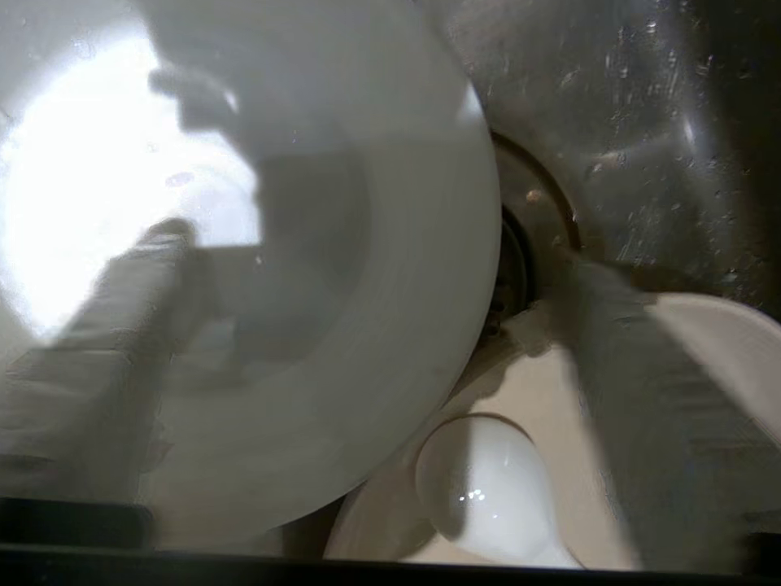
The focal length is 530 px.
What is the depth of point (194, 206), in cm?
14.4
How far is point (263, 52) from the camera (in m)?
0.127
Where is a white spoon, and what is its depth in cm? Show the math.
Location: (482, 481)
Edge pixels: (432, 524), (549, 482)
Size in pixels = √((549 - 432)² + (524 - 482)²) = 124 px
True size ≈ 4.8 cm
Depth = focal length · true size / size in pixels = 530 · 4.8 / 124 = 20.5 cm
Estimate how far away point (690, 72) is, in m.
0.165
